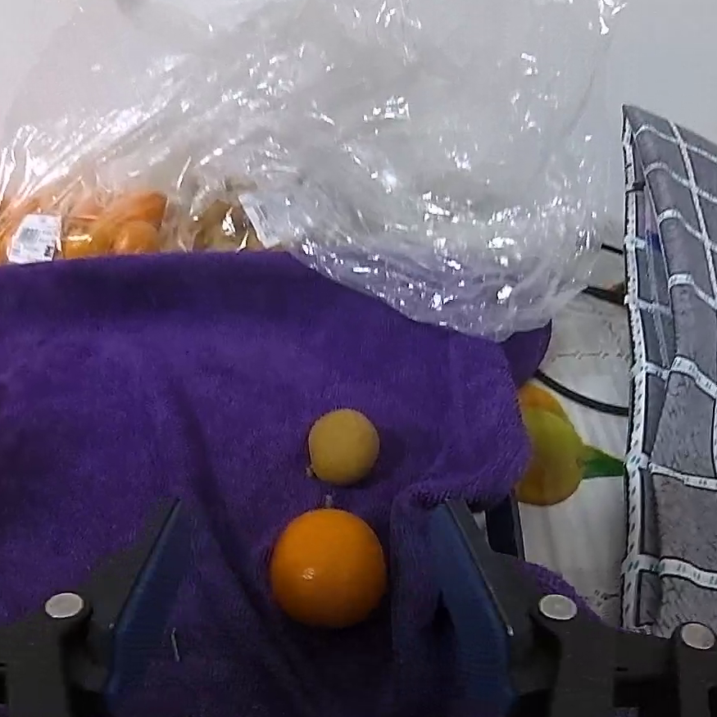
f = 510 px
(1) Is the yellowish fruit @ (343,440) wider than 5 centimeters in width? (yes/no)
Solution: No
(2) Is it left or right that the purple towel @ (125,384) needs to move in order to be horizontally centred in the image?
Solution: Right
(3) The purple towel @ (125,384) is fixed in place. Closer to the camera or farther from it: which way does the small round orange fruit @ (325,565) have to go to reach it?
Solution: Farther
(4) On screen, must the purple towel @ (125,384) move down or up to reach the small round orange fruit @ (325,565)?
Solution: Down
